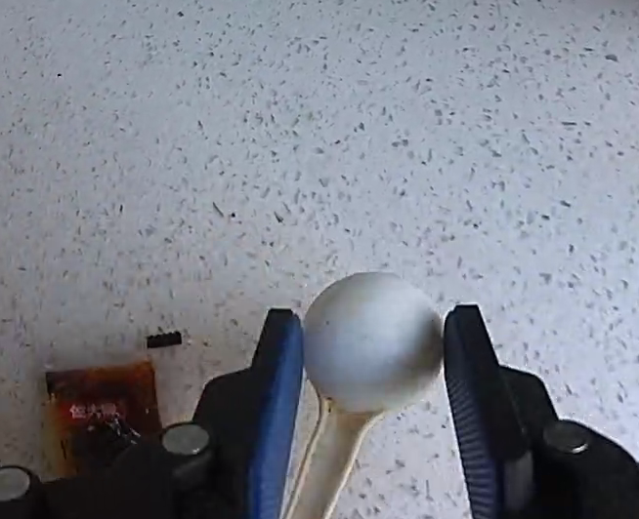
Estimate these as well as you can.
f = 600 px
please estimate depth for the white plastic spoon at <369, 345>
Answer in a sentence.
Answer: In camera coordinates, the white plastic spoon at <369, 345> has a depth of 12.4 cm.
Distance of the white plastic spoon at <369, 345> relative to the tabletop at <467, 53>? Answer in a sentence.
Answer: Between the tabletop at <467, 53> and the white plastic spoon at <369, 345>, the distance is 12.7 cm.
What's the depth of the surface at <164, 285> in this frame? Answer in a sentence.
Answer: The scene depth at the surface at <164, 285> is 18.9 cm.
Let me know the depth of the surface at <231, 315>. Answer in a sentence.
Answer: The surface at <231, 315> has a depth from the camera of 18.2 cm.
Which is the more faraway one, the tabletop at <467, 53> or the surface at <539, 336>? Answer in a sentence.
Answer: Of the tabletop at <467, 53> and the surface at <539, 336>, the more remote from the camera is the tabletop at <467, 53>.
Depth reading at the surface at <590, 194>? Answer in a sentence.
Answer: In this image, the depth of the surface at <590, 194> is roughly 17.5 cm.
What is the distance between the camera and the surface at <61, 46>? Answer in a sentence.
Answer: Looking through the camera, the surface at <61, 46> is about 23.4 cm away.
